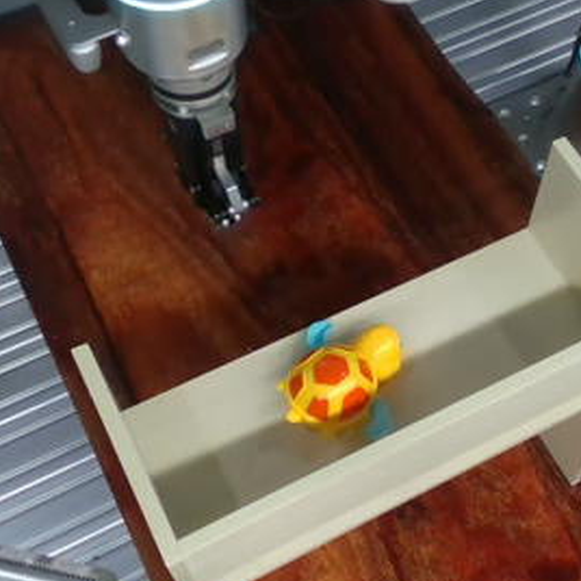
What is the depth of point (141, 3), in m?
0.68
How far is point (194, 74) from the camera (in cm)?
73.9
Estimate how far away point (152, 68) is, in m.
0.73
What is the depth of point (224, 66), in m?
0.75
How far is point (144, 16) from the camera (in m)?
0.70
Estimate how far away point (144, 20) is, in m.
0.70
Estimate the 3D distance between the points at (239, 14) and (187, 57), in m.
0.05
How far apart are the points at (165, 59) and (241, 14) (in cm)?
6.7
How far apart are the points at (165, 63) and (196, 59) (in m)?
0.02
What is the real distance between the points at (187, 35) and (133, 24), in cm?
3.8
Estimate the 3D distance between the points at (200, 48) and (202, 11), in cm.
3.0
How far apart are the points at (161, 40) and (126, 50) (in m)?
0.05
